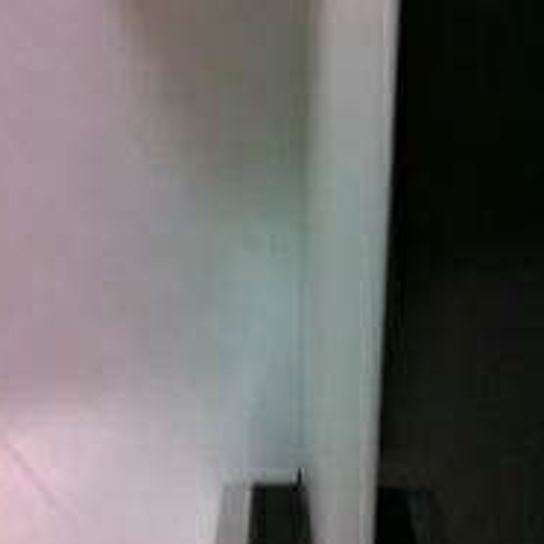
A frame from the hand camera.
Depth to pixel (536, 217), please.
8.8 centimeters.
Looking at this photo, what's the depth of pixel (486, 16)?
8.1 centimeters.
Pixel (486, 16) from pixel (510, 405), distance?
4.5 centimeters.
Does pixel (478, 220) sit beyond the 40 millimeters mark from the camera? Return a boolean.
True
